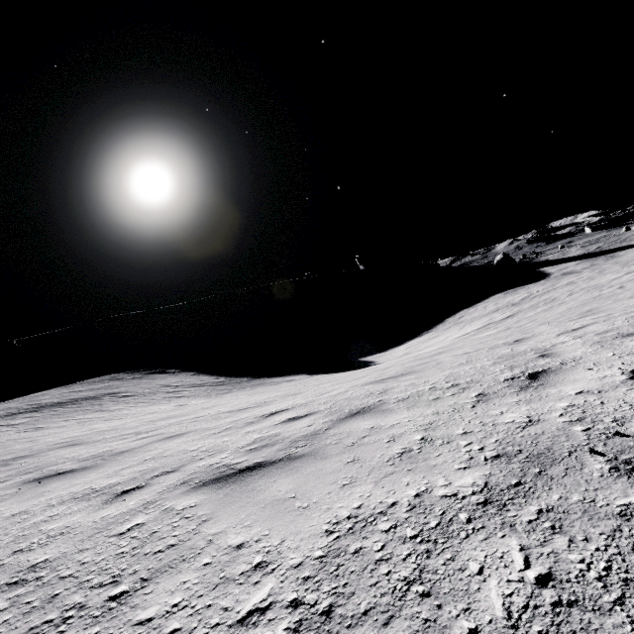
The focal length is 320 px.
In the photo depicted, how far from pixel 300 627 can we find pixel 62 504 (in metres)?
3.64

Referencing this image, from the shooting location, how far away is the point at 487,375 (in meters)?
4.47

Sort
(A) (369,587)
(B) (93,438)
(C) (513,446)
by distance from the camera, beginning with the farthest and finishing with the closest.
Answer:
(B) (93,438), (C) (513,446), (A) (369,587)

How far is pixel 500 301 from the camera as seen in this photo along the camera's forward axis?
3525cm

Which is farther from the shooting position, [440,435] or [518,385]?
[518,385]

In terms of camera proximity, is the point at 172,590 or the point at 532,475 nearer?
the point at 172,590

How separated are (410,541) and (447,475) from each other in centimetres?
64

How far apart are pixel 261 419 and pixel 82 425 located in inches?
494

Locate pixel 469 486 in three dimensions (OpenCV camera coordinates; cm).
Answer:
(87, 98, 182)

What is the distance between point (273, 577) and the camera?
4.90 feet

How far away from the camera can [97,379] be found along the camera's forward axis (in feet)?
123

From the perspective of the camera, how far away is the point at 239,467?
3199 millimetres

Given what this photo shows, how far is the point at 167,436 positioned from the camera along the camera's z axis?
6449mm

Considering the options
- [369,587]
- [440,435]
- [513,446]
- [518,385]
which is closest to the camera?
[369,587]

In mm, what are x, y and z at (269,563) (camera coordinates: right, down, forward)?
(-237, 1240, 1597)

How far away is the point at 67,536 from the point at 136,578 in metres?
1.29

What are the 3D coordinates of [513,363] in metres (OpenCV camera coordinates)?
(3.04, 0.71, 4.91)

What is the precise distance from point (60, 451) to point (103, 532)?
6967 millimetres

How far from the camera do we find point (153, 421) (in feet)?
34.5

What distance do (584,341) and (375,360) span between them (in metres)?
21.9

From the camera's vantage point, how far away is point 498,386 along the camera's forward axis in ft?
12.3

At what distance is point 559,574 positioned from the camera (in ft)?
3.75

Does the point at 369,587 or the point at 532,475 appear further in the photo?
the point at 532,475
